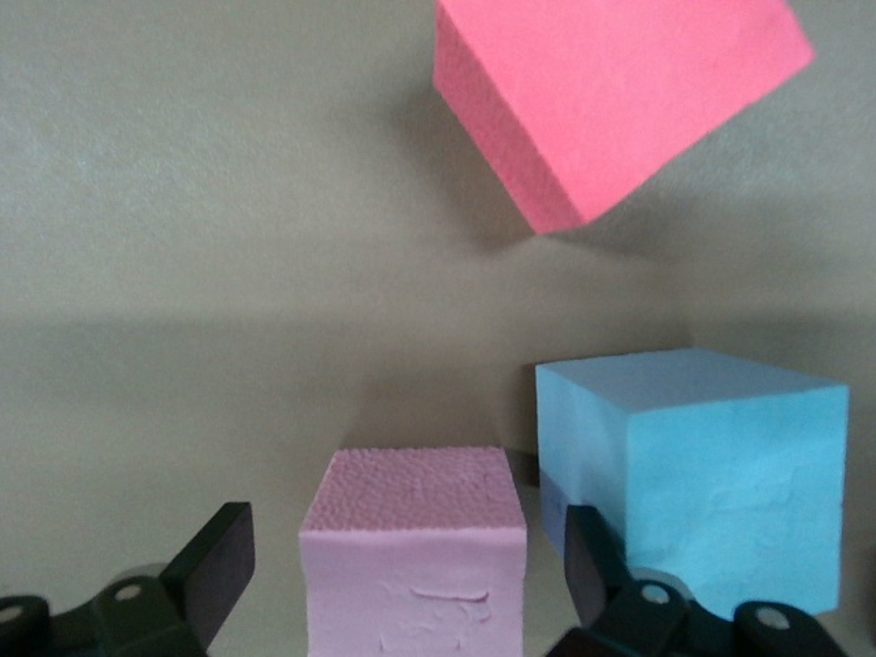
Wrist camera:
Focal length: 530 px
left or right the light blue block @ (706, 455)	Right
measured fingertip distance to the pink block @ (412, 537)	3.5 cm
